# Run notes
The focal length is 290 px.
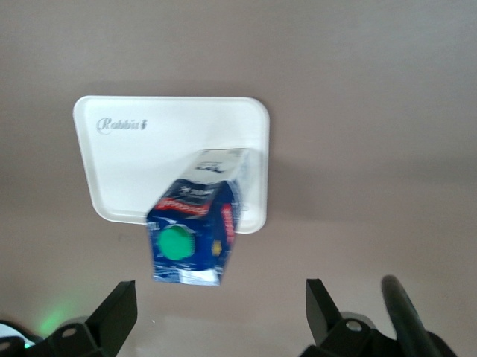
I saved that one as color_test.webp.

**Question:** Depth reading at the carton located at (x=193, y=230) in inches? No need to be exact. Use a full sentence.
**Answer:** The depth at the carton located at (x=193, y=230) is 10 inches.

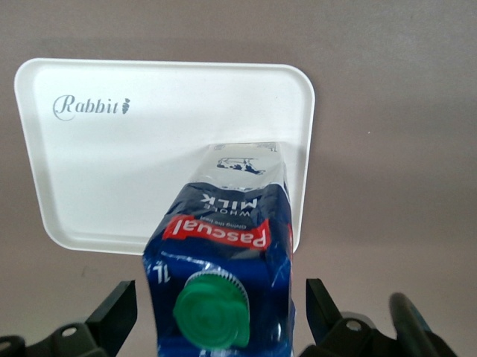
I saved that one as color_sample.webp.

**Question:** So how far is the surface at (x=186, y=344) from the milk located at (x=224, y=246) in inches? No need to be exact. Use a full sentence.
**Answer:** The distance of the surface at (x=186, y=344) from the milk located at (x=224, y=246) is about 2 inches.

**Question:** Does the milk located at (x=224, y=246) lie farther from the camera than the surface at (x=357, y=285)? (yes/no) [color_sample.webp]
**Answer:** No.

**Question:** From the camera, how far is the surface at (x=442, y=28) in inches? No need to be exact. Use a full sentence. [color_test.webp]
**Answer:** The camera sees the surface at (x=442, y=28) at a depth of 13 inches.

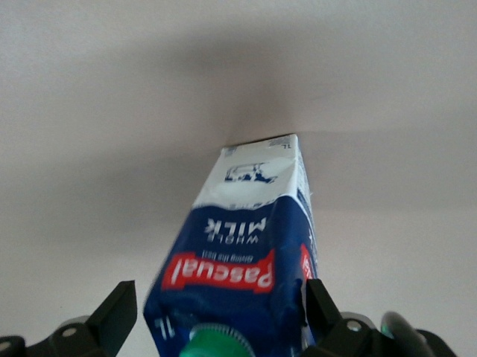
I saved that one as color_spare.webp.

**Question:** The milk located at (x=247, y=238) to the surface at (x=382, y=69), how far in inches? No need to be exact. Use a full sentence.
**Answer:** Between the milk located at (x=247, y=238) and the surface at (x=382, y=69), the distance is 7 inches.

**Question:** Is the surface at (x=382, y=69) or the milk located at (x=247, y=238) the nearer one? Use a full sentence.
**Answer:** In the comparison between the surface at (x=382, y=69) and the milk located at (x=247, y=238), the closer to the camera is the milk located at (x=247, y=238).

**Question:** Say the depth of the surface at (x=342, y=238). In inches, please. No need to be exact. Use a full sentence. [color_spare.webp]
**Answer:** The distance between the lens and the surface at (x=342, y=238) is 13 inches.

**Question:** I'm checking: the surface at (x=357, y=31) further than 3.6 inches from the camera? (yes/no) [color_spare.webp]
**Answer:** Yes.

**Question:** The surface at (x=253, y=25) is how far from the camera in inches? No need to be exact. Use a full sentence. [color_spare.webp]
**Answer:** The z-distance from the camera to the surface at (x=253, y=25) is 9 inches.

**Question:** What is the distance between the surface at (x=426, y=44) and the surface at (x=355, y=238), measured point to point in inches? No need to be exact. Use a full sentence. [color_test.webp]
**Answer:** The 3D distance between the surface at (x=426, y=44) and the surface at (x=355, y=238) comes to 11 inches.

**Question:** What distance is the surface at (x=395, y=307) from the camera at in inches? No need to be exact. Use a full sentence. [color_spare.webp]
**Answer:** The distance from the camera to the surface at (x=395, y=307) is 14 inches.

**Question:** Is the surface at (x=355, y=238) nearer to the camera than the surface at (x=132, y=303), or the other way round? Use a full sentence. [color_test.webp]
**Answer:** In the depth comparison of the surface at (x=132, y=303) and the surface at (x=355, y=238), the closer one is the surface at (x=132, y=303).

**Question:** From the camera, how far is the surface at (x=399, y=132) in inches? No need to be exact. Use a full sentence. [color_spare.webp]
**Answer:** The surface at (x=399, y=132) lies at roughly 10 inches from the camera.

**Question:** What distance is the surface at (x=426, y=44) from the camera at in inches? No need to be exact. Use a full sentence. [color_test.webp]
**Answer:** The range from the camera to the surface at (x=426, y=44) is 14 inches.

